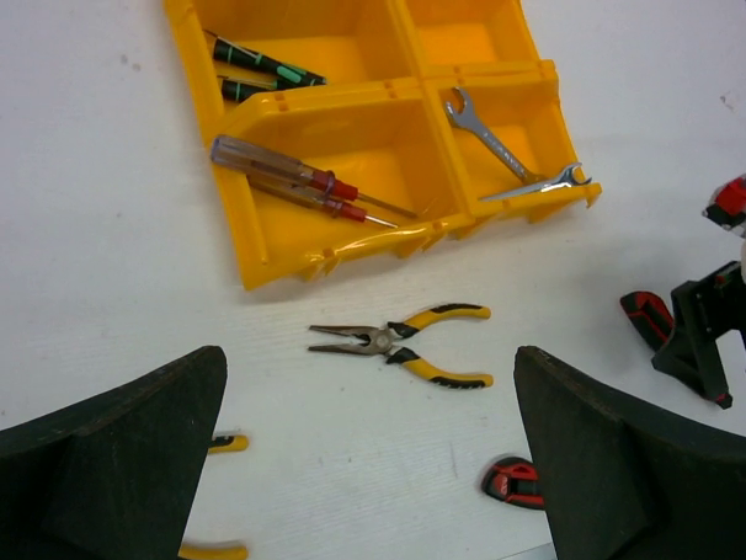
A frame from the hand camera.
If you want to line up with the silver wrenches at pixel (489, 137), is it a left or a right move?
I'd say right.
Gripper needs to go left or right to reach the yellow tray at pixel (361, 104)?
Easy: left.
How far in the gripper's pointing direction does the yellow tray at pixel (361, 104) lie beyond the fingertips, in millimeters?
Around 266 mm forward.
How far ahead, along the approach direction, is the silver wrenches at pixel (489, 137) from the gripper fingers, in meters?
About 0.295 m, forward only.
